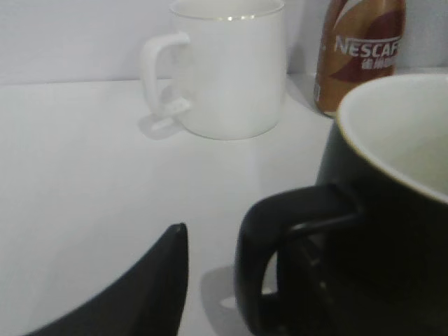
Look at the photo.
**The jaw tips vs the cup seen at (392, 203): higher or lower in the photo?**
lower

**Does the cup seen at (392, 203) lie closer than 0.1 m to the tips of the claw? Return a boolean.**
true

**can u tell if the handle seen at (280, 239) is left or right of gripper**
right

